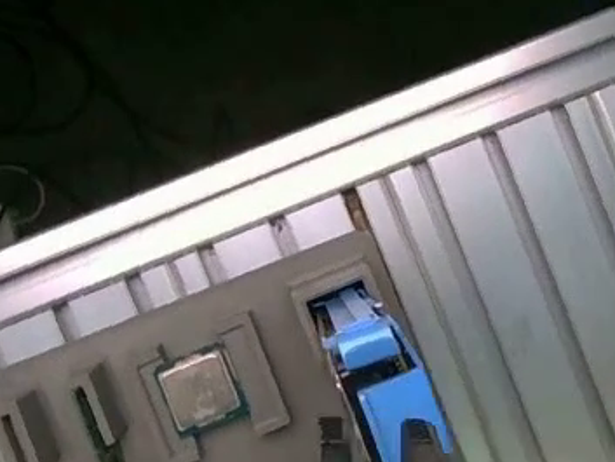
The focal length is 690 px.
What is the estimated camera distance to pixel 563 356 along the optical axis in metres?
0.361

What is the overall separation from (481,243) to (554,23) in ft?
3.114

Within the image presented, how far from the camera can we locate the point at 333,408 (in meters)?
0.352

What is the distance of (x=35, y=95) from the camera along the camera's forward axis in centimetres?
116.8

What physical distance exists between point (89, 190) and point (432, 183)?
923 mm

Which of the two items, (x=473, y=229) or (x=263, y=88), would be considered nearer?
(x=473, y=229)

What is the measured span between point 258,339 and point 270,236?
0.052 m

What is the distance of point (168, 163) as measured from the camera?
46.02 inches

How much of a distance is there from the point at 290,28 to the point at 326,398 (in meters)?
0.914

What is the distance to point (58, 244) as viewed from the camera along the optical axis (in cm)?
35.5

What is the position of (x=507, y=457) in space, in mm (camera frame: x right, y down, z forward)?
(105, 118, 363)

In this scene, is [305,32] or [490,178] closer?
[490,178]

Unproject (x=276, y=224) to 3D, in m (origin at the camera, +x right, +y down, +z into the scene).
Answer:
(-0.016, -0.004, 0.362)

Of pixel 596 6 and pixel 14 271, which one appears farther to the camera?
pixel 596 6

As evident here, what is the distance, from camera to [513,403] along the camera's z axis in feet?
1.193

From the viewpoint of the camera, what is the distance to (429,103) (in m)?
0.354

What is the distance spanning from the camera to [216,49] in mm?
1159
